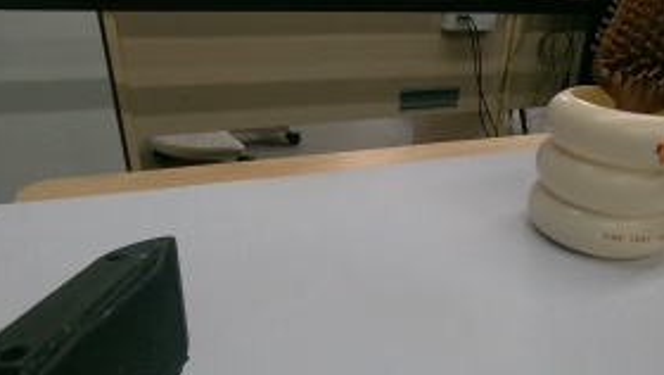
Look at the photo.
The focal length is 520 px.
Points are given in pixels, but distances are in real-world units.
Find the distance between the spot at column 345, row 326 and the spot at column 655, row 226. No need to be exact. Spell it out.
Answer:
Twenty-one centimetres
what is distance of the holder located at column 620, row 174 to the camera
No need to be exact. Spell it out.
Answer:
Thirty-one centimetres
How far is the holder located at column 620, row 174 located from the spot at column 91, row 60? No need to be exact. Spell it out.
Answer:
One hundred twenty-seven centimetres
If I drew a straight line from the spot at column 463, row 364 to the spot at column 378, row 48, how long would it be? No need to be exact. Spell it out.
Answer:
One hundred thirty-eight centimetres
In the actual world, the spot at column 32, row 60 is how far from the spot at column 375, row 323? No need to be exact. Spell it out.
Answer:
One hundred twenty-five centimetres
